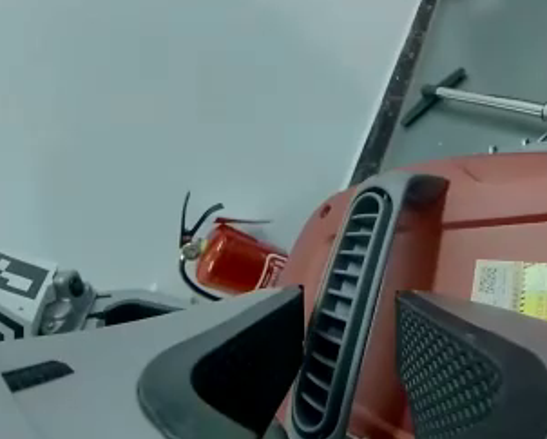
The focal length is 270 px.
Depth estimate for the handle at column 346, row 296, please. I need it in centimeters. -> ~11.2 cm
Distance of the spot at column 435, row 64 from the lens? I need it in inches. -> ~30.3 in
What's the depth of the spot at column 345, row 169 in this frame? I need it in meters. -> ~0.784 m
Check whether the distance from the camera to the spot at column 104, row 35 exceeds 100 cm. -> nope
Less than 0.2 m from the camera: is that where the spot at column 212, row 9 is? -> nope
